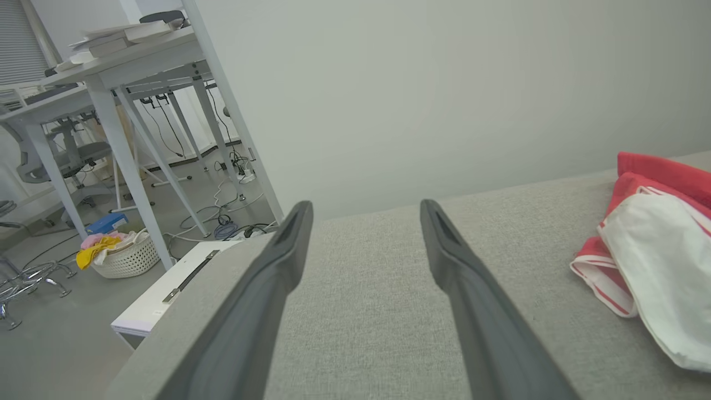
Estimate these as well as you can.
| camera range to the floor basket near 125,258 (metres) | 1.075 |
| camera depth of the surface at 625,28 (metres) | 0.477 |
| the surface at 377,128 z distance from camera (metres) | 0.612 |
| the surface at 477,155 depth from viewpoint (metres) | 0.624 |
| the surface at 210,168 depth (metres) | 2.435 |
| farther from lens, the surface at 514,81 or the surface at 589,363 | surface at 514,81 |
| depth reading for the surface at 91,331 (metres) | 0.907 |
